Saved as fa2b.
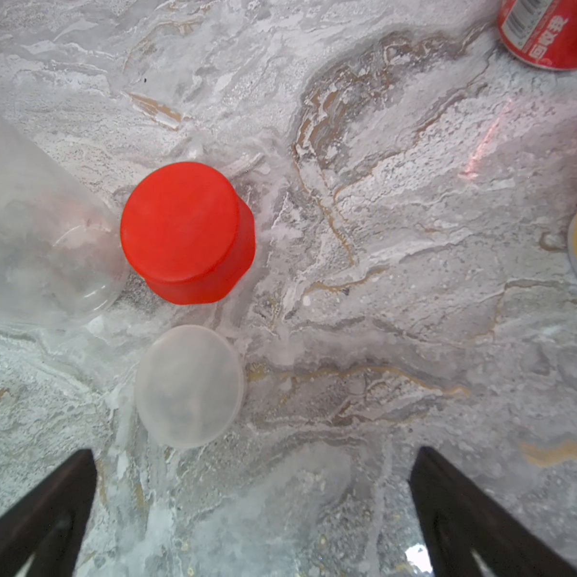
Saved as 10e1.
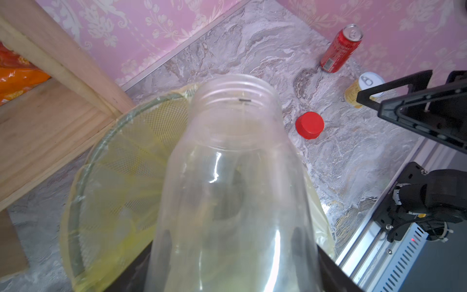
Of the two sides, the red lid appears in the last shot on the right.
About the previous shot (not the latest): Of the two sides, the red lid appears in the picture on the left.
